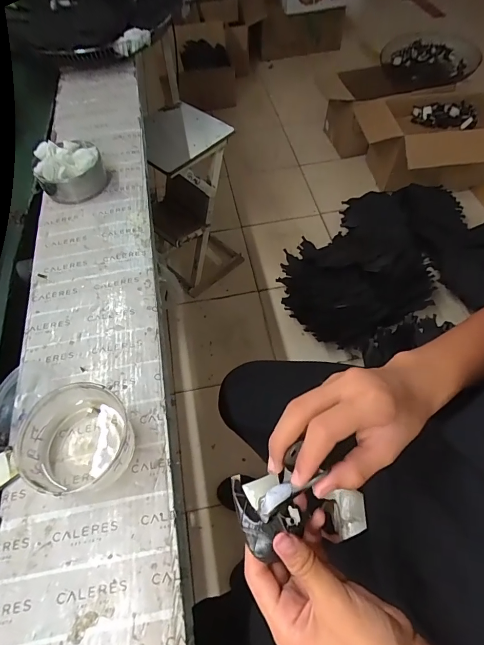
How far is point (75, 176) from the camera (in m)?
0.65
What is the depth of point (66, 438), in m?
0.39
